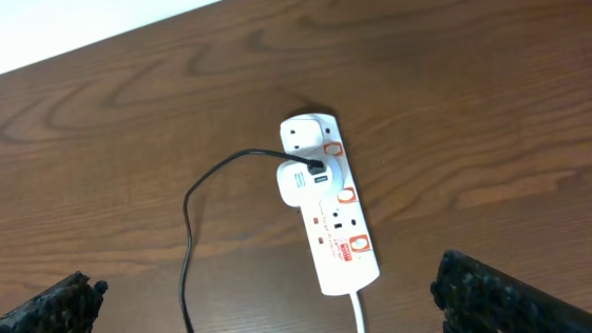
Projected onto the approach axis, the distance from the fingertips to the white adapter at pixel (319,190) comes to 0.25 metres.
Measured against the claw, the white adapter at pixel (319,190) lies right.
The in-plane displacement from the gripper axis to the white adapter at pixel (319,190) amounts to 0.07 metres right and 0.10 metres down.
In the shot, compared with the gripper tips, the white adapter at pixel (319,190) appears higher.
